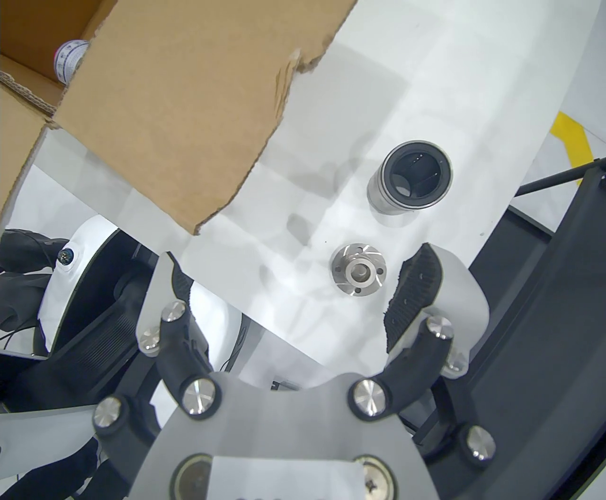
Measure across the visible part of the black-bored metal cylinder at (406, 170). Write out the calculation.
True size ≈ 5.2 cm
Endpoints: (401, 144), (415, 211)
Size in pixels = √((415 − 401)² + (211 − 144)²) = 68 px
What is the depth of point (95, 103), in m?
0.101
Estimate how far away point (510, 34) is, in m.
0.203
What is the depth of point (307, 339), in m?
0.257
